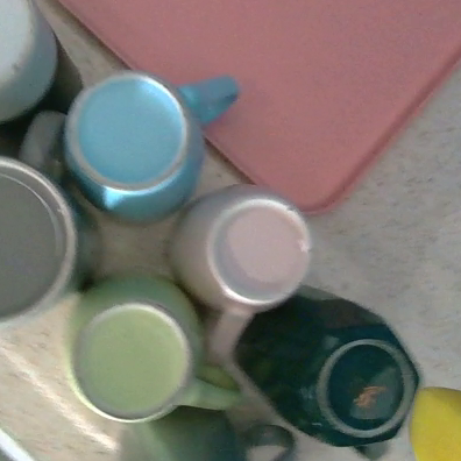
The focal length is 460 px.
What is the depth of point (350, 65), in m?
0.334
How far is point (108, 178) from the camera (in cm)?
21.3
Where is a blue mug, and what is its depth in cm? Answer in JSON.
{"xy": [133, 133], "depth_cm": 21.3}
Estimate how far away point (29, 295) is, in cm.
19.8
